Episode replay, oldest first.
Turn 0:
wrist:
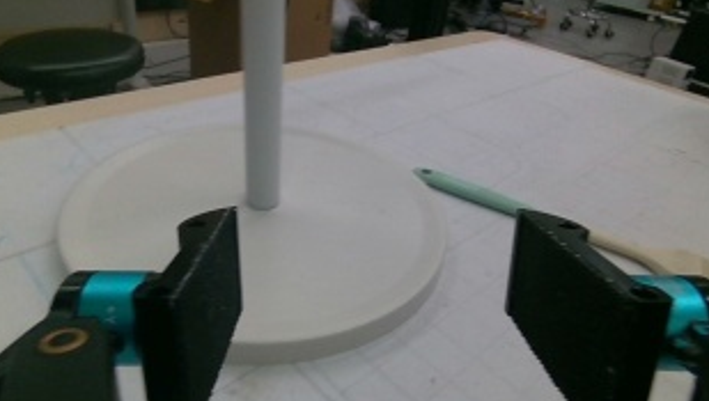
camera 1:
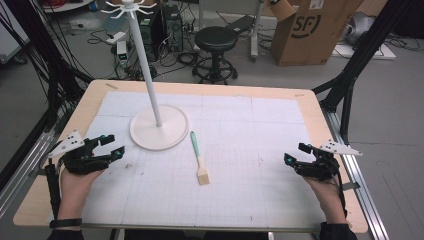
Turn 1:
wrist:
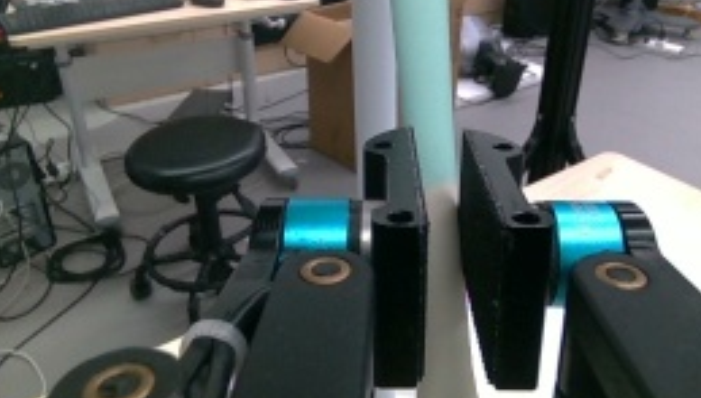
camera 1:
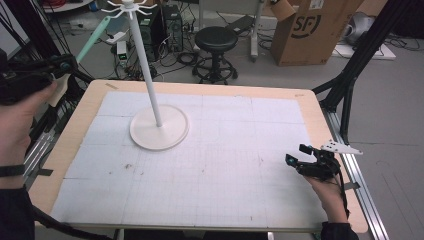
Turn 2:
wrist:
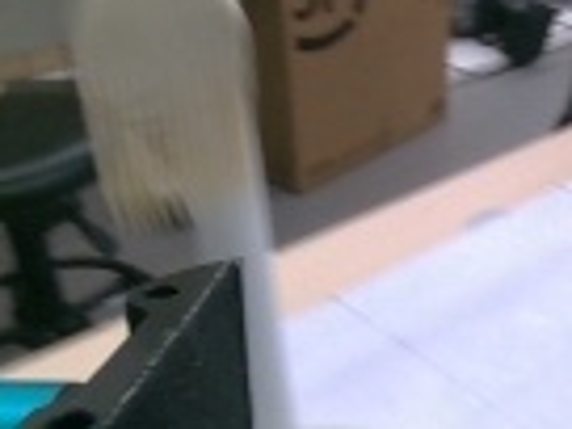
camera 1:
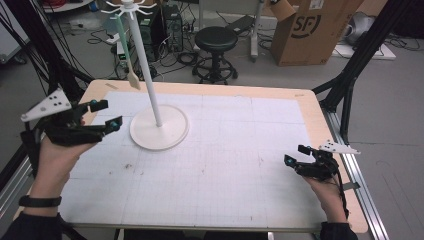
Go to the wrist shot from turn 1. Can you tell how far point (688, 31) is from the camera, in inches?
141 inches

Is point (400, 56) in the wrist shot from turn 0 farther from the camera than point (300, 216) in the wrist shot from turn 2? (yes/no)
no

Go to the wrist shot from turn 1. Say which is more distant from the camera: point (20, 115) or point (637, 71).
point (637, 71)

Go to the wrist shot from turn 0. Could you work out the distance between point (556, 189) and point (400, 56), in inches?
12 inches

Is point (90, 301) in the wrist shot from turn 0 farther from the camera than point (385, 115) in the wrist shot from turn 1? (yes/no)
no

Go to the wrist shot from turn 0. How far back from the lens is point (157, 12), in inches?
102 inches

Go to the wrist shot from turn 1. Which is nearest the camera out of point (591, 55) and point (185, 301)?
point (185, 301)

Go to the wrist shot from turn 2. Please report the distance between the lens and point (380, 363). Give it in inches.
19 inches

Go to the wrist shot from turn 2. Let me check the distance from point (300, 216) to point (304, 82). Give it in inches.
11 inches

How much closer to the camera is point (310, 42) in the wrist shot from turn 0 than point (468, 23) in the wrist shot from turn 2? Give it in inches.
26 inches

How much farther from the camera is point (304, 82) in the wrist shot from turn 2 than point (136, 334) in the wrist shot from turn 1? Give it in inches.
17 inches

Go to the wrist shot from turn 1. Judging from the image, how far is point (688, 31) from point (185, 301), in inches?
140 inches

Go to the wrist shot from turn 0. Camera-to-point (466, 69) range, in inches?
23 inches

